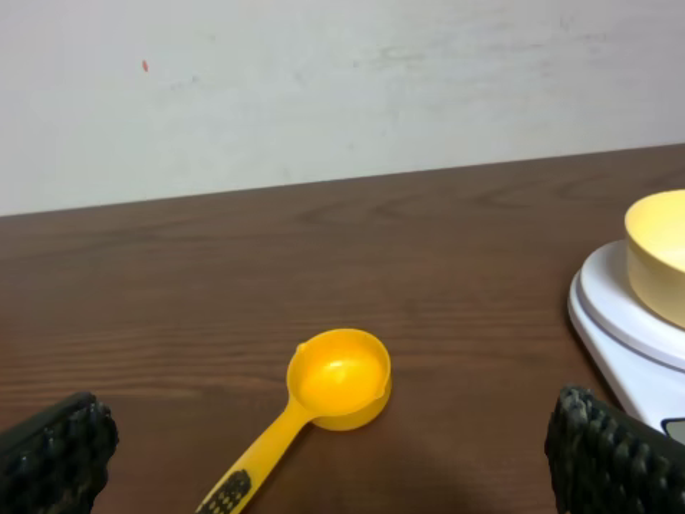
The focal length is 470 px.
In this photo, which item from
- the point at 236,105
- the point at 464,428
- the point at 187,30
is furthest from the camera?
the point at 236,105

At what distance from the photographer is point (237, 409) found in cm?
29.9

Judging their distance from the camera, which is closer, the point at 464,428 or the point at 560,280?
the point at 464,428

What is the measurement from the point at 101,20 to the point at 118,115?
10.6cm

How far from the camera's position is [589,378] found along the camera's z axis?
29.2 centimetres

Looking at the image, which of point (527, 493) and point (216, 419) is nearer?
point (527, 493)

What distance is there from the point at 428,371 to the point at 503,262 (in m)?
0.143

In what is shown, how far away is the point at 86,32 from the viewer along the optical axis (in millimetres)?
518

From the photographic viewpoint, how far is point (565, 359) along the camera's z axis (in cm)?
30.7

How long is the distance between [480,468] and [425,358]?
8.4 cm

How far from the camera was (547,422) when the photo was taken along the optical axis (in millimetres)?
268

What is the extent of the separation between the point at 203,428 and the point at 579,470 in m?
0.250

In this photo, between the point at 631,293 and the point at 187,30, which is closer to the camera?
the point at 631,293

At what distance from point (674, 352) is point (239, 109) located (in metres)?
0.497

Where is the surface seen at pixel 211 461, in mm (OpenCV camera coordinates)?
(-76, 119, 269)

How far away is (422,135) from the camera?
59.2cm

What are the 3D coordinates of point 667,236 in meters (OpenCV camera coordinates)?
(0.218, -0.014, 0.315)

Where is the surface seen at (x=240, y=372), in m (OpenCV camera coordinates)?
(-0.072, 0.081, 0.325)

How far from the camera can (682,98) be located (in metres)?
0.581

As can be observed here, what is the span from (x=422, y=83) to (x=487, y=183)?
0.471ft

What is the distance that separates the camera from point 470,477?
246mm

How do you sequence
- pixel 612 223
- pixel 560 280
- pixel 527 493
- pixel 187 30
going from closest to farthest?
pixel 527 493 → pixel 560 280 → pixel 612 223 → pixel 187 30

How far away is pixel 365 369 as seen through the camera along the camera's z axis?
30.7 cm
